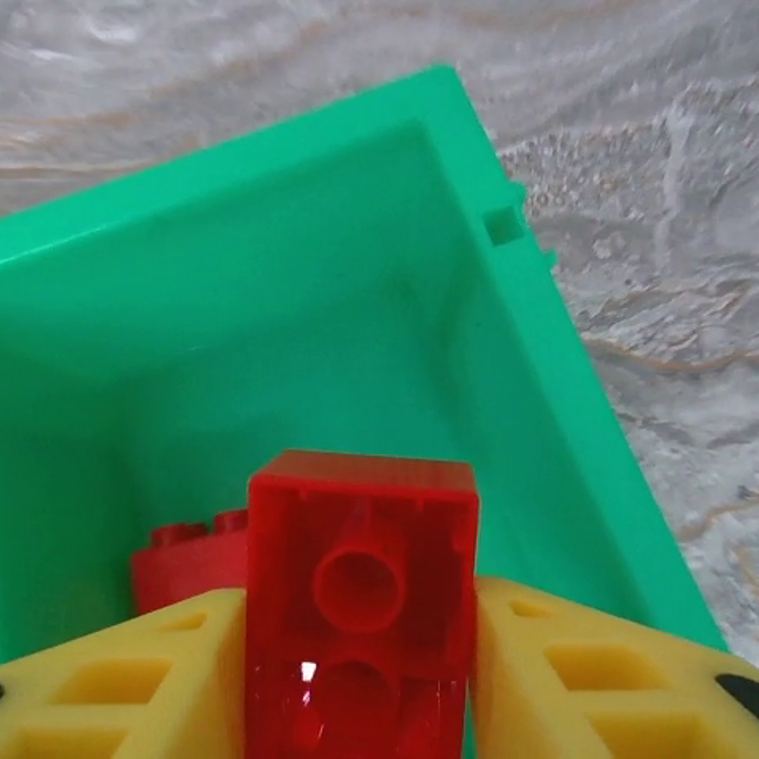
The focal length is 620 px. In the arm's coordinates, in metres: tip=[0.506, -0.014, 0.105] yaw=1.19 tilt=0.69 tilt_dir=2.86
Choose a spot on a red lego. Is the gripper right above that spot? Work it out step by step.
Red lego: at (359, 607)
Going straight down, the gripper lands at: (357, 613)
Gap right in the picture ~ 0.001 m
Gap up in the picture ~ 0.003 m
Picture right, in the arm's axes = (cos(yaw), sin(yaw)) = (cos(1.19), sin(1.19)) = (0.372, 0.928)
Picture up, in the arm's axes = (-sin(yaw), cos(yaw)) = (-0.928, 0.372)
Move = gap right * picture right + gap up * picture up = 0.001 * (0.372, 0.928) + 0.003 * (-0.928, 0.372) = (-0.002, 0.002) m
Goal = tip + move = (0.506, -0.014) + (-0.002, 0.002) = (0.504, -0.012) m
Distance to move = sqrt((-0.002)**2 + 0.002**2) = 0.003 m
Lined up (within 0.02 m)? 0.003 < 0.02, so yes
